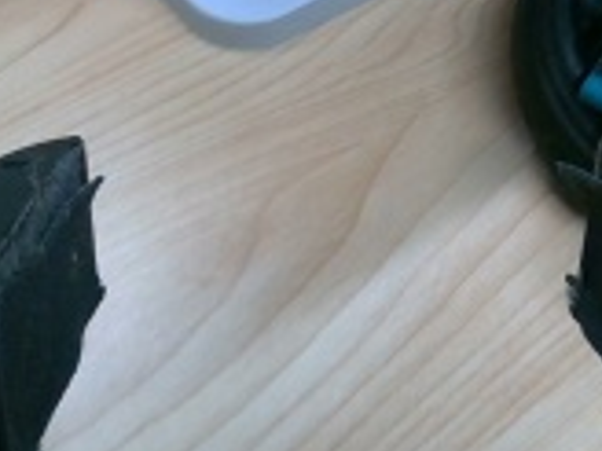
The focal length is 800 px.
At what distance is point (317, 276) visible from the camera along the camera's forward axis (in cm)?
21.1

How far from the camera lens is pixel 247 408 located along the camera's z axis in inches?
7.55

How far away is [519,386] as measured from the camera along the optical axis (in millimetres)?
200

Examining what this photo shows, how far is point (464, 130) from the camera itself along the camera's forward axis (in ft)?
0.791

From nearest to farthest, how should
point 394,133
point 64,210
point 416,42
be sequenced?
point 64,210
point 394,133
point 416,42

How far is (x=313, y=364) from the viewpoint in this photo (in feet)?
0.651

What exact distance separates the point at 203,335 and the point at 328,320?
32mm

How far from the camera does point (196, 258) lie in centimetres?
21.1

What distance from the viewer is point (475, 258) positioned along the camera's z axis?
0.715ft

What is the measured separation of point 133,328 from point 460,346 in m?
0.083

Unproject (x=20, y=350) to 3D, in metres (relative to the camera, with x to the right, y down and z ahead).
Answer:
(-0.029, 0.013, 0.082)

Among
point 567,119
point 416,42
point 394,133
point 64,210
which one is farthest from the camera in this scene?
point 416,42

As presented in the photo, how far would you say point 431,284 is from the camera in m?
0.213

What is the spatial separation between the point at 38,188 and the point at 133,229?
12.3 cm

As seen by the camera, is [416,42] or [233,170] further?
[416,42]

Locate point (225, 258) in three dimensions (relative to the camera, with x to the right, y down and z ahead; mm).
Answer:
(-20, 9, 212)

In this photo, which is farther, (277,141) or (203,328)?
(277,141)

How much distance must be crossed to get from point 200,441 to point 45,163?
0.105 m

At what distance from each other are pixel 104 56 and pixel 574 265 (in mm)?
152

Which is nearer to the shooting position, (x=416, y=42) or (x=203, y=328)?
(x=203, y=328)

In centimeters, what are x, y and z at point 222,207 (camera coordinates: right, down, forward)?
(-2.2, -0.5, 22.0)

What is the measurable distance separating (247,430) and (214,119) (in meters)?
0.094

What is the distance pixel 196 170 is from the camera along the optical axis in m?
0.226
